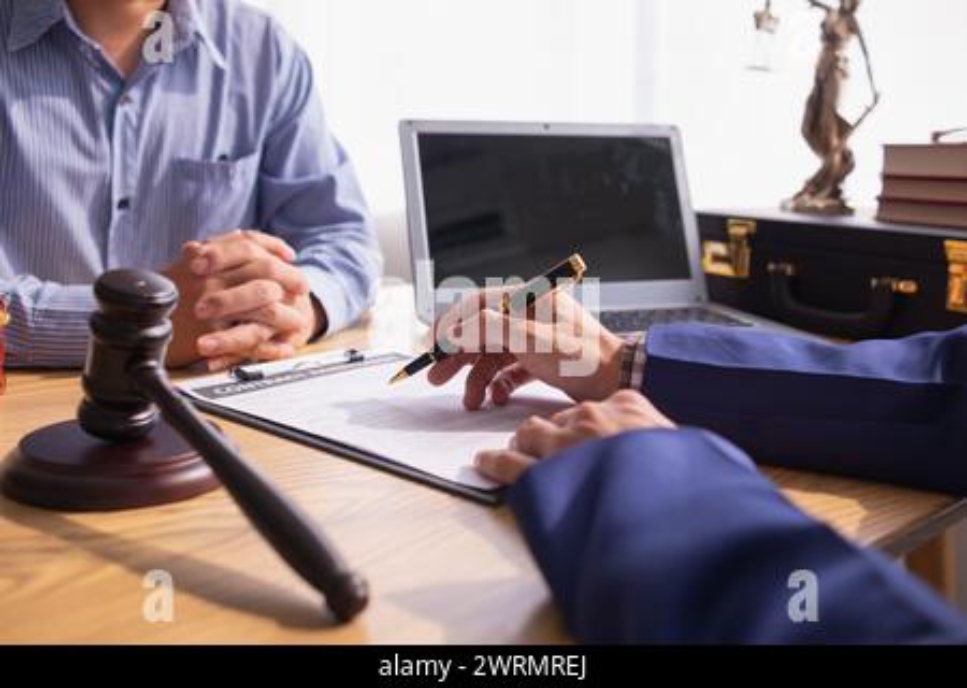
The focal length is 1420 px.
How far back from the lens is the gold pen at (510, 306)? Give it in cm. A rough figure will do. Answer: about 97 centimeters
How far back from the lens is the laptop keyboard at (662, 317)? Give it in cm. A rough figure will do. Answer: about 130 centimeters
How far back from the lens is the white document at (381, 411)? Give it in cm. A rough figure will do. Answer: about 92 centimeters
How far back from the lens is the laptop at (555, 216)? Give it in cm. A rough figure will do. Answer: about 135 centimeters
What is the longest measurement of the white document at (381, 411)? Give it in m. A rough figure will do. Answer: about 0.25 meters
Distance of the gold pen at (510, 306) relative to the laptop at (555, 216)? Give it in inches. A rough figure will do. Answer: about 15 inches
